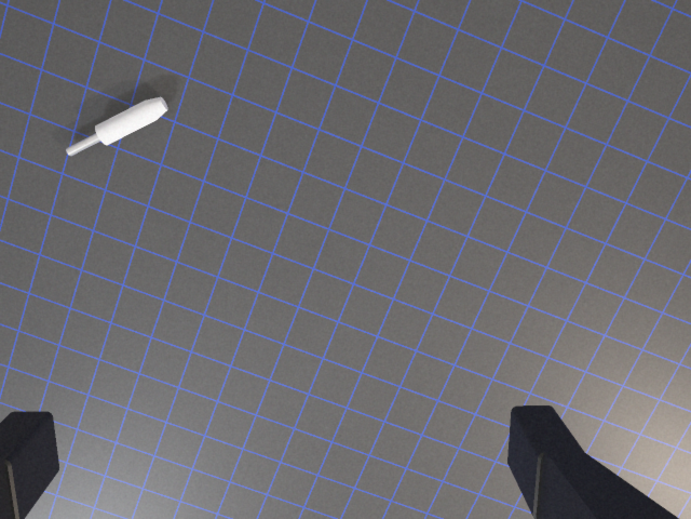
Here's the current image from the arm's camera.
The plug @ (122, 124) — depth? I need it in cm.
28.4

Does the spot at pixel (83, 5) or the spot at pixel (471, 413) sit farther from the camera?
spot at pixel (471, 413)

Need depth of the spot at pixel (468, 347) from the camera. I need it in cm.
31.9

